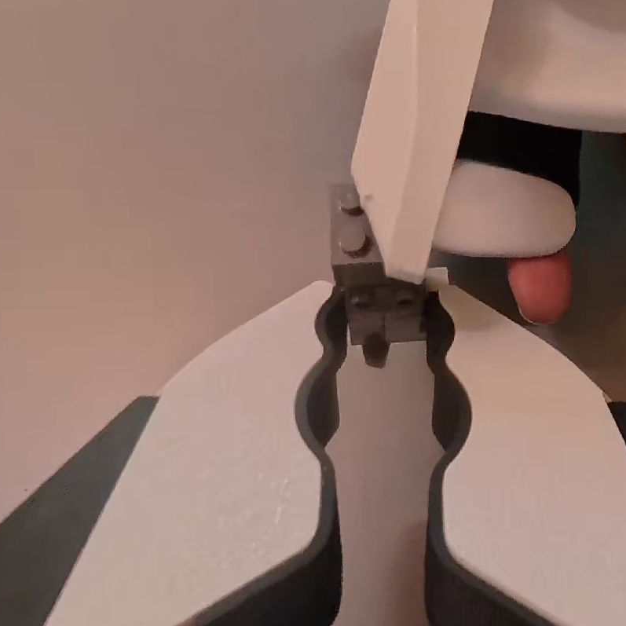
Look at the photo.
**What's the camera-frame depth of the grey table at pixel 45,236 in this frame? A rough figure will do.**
24 cm

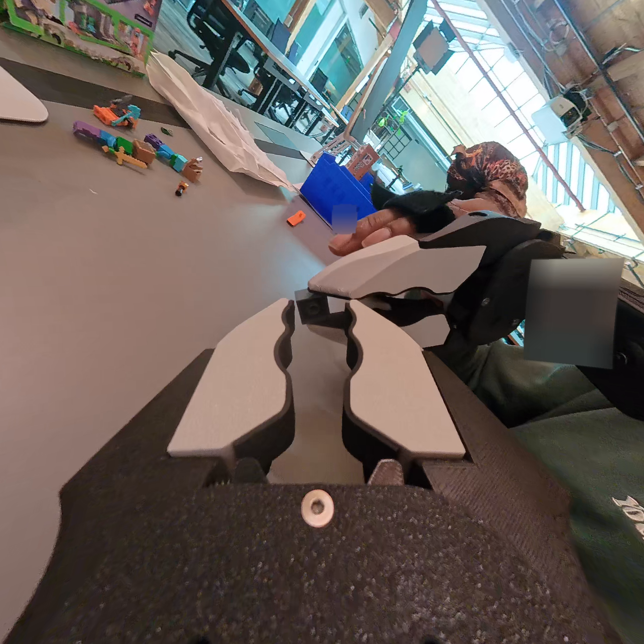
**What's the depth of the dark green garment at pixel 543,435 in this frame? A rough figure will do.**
27 cm

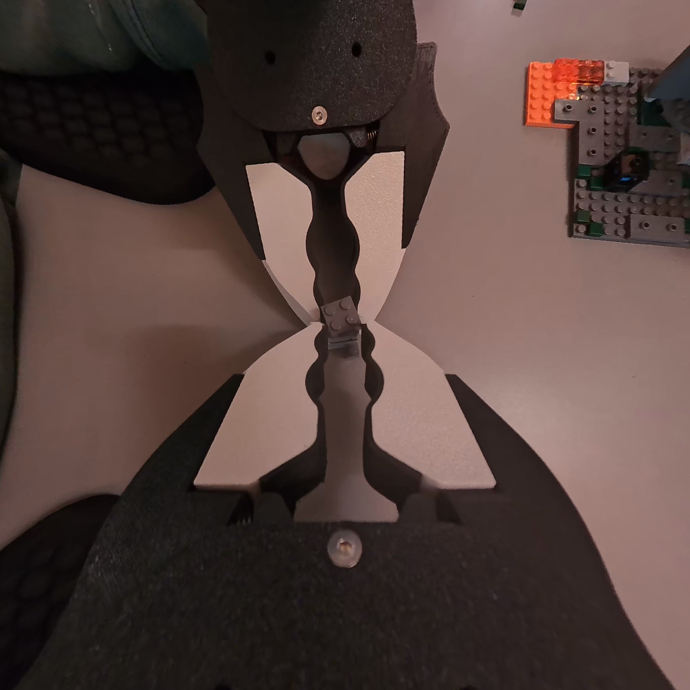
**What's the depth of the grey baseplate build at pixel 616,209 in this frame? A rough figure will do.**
19 cm

